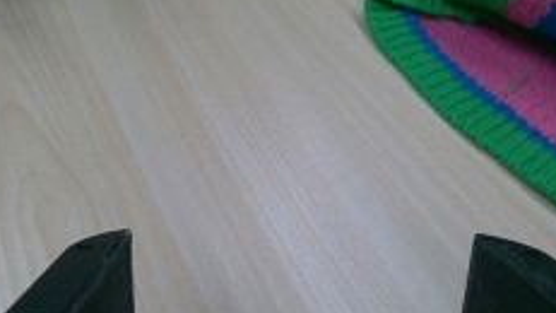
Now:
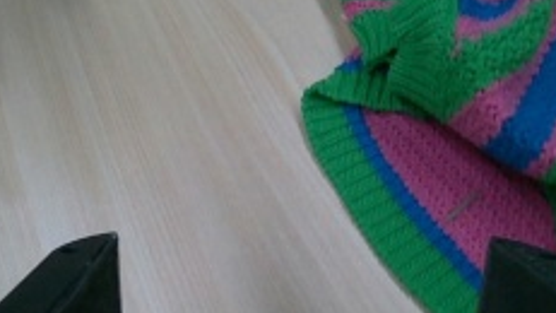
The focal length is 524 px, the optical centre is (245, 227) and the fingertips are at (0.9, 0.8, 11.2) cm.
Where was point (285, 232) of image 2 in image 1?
[360, 104]
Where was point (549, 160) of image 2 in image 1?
out of view
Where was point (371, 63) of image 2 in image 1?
out of view
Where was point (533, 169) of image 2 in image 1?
out of view
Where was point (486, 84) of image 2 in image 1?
out of view
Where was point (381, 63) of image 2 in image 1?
out of view
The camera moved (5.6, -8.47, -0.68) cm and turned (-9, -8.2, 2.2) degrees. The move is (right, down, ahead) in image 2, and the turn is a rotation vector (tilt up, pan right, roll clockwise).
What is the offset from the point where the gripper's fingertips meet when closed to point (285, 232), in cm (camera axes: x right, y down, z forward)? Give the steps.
In image 1: (360, 104)
Lens distortion: small
With the camera's turn undone = (360, 104) rotated by (9, 8.2, -2.2) degrees = (443, -1)
Shift in y = -1 − 232 = -233 px
Pixels from centre = -1 − 227 = -228 px
Depth = (focal length × move down − pixels from centre × move ahead) / shift = (524 × (-8.47) − (-228) × (-0.68)) / (-233) = (-4438.28 − 155.04) / (-233) = -4593.32 / (-233) = 19.7 cm
Right of the camera = (x − centre x) × depth / focal length = (285 − 245) × 19.7 / 524 = 1.5 cm
Down from the camera = (y − centre y) × depth / focal length = (232 − 227) × 19.7 / 524 = 0.2 cm
Offset = (right, down, depth) − fingertips = (1.5, 0.2, 19.7) − (0.9, 0.8, 11.2) = (0.6, -0.6, 8.5) cm
Is that point where the fingertips would close? no
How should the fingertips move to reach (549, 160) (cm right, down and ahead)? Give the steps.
In image 1: out of view, so can't triangulate
Depth ≈ 15.6 cm
Right of the camera = (x − centre x) × depth / focal length = (549 − 245) × 15.6 / 524 = 9.1 cm
Down from the camera = (y − centre y) × depth / focal length = (160 − 227) × 15.6 / 524 = -2.0 cm
Offset = (right, down, depth) − fingertips = (9.1, -2.0, 15.6) − (0.9, 0.8, 11.2) = (8.2, -2.8, 4.4) cm
Is that point where the fingertips would close? no
